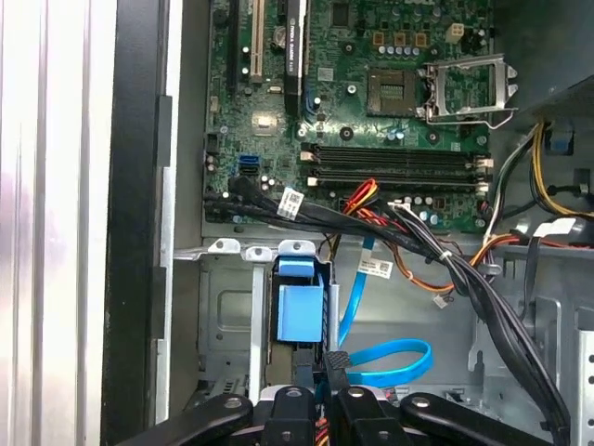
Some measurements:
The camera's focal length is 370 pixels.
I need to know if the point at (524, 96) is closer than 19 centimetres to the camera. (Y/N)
N

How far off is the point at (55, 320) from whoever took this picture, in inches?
12.9

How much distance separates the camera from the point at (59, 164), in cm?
32.9

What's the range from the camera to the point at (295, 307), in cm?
17.4

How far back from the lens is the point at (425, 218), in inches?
12.2

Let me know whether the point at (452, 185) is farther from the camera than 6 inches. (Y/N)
Y

